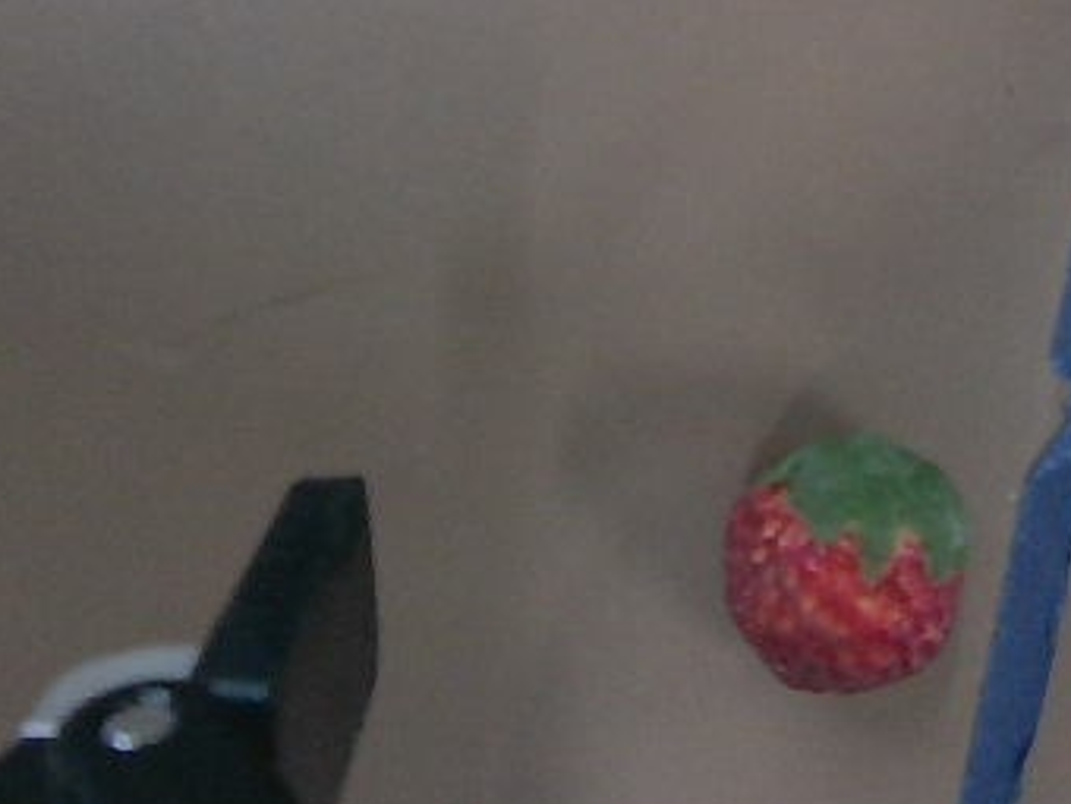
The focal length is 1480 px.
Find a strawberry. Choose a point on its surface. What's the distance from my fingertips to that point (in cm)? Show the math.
Where the fingertips would meet: pixel (767, 544), depth ≈ 15.9 cm
Strawberry: pixel (842, 537), depth ≈ 18.7 cm
Ahead = object depth − fingertip depth = 18.7 − 15.9 = 2.8 cm
Right of the fingertips ≈ 1.2 cm
Down from the fingertips ≈ 0.6 cm
Straight-line distance = √(ahead² + right² + down²) = √(2.8² + 1.2² + 0.6²) = 3.1 cm
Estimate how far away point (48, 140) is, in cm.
19.4
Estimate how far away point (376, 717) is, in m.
0.214
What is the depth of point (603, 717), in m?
0.217
